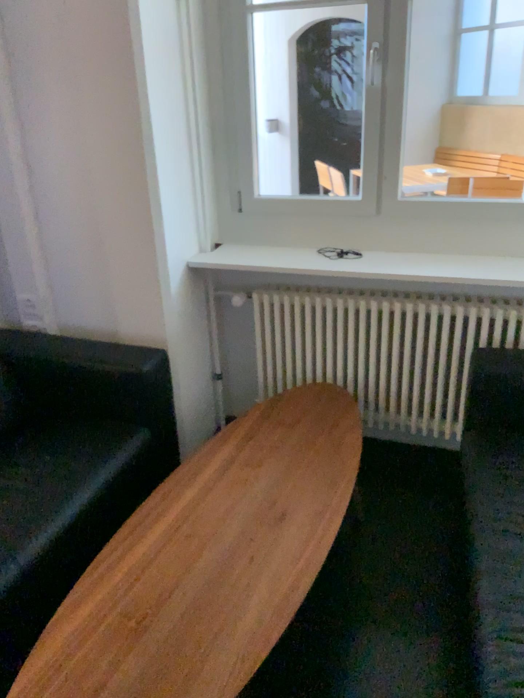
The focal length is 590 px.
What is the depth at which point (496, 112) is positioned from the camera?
4621 millimetres

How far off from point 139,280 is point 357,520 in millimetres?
1255

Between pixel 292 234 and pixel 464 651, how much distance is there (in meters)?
1.70

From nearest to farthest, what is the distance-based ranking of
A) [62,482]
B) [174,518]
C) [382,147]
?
[174,518] → [62,482] → [382,147]

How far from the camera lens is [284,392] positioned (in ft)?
8.11

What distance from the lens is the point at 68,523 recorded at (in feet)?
5.60

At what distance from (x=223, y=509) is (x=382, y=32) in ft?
5.80

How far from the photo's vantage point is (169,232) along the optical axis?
88.2 inches

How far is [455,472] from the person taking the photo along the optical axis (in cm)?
248

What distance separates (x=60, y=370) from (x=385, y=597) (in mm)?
1380

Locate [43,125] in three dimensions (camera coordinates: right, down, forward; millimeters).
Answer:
(-810, -806, 2184)

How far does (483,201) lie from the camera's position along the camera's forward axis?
2.31 meters

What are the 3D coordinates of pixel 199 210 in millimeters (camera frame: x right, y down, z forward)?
(-258, -551, 2453)

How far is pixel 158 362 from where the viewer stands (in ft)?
7.13

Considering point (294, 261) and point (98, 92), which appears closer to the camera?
point (98, 92)

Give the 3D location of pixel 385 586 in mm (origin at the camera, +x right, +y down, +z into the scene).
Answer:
(410, 811, 1938)

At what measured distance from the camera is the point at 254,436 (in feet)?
6.86

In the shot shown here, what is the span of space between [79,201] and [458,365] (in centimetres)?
165

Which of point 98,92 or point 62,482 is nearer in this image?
point 62,482

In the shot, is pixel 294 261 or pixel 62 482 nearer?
pixel 62 482

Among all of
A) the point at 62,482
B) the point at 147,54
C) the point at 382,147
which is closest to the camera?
the point at 62,482

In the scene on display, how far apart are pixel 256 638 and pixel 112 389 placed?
3.53ft

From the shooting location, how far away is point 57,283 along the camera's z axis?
246 centimetres
